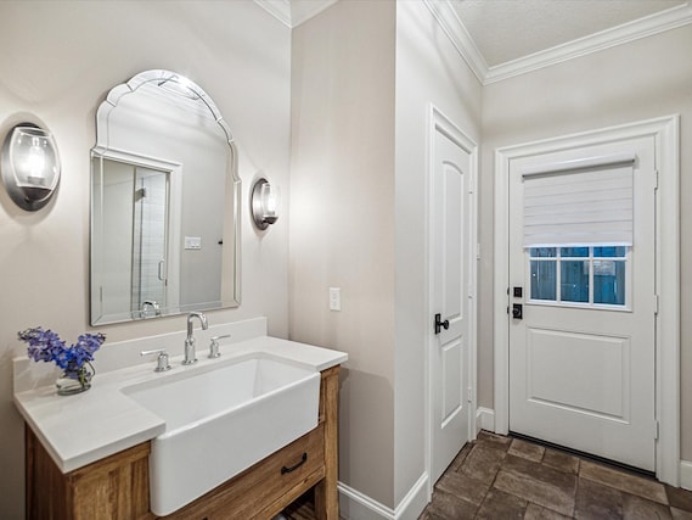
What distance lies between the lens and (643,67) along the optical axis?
6.82 feet

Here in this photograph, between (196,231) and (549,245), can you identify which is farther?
(549,245)

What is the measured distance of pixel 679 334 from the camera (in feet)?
6.44

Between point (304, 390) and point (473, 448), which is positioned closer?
point (304, 390)

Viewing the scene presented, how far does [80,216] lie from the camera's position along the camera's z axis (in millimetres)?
1305

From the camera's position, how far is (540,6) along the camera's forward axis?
77.2 inches

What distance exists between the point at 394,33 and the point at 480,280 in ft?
5.96

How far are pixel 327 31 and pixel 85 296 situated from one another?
5.85 feet

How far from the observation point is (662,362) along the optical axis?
201 cm

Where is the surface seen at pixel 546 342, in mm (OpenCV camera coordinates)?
(1464, 601, 2414)

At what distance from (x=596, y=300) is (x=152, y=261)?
105 inches

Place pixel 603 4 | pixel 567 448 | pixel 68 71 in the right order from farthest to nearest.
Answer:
pixel 567 448, pixel 603 4, pixel 68 71

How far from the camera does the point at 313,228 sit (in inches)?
77.5

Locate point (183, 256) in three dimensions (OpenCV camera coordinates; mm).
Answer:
(-757, -17, 1623)

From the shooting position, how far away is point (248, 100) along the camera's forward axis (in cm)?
189

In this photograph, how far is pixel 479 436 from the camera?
2554 millimetres

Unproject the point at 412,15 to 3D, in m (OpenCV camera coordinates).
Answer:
(0.35, -1.26, 1.74)

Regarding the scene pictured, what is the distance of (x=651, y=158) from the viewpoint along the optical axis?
2.06 meters

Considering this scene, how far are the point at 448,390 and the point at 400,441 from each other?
2.01 feet

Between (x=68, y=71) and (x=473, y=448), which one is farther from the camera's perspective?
(x=473, y=448)

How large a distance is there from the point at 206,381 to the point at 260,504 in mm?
517

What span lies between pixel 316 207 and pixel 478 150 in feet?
4.79

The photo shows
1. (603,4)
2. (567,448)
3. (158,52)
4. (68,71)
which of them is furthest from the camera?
(567,448)
